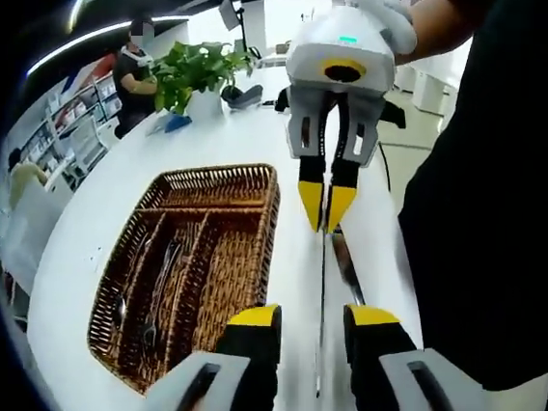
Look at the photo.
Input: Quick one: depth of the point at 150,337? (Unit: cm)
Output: 19.1 cm
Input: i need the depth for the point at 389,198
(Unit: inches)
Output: 12.0 in
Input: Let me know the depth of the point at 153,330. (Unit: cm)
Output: 19.8 cm
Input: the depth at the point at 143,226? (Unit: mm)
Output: 317 mm
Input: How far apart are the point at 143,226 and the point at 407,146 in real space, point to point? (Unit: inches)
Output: 86.7 in
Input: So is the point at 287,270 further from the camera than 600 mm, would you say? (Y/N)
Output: N
